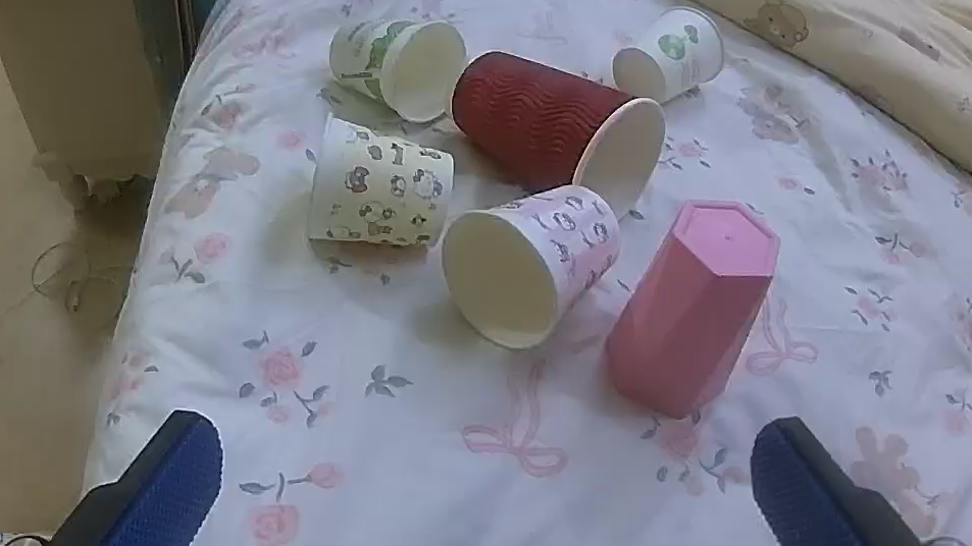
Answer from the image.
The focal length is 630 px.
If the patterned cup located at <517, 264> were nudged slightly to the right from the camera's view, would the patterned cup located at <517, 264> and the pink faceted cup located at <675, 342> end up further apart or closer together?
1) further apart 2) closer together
2

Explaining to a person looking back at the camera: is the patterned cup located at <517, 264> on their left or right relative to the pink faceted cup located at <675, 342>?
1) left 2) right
2

